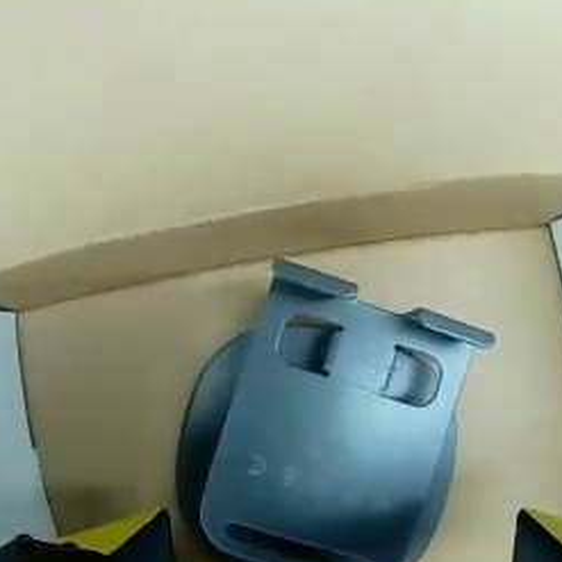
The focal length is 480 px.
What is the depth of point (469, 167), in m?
0.11
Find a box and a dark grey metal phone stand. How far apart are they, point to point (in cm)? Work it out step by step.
Box: pixel (162, 42), depth: about 8.6 cm
Dark grey metal phone stand: pixel (317, 437), depth: about 12.7 cm
Difference in the image plane: about 9.9 cm
Depth difference = 12.7 - 8.6 = 4.1 cm
Straight-line distance = sqrt(difference in the image plane^2 + depth difference^2) = sqrt(9.9^2 + 4.1^2) = 10.7 cm
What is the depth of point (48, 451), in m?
0.14
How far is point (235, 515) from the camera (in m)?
0.12
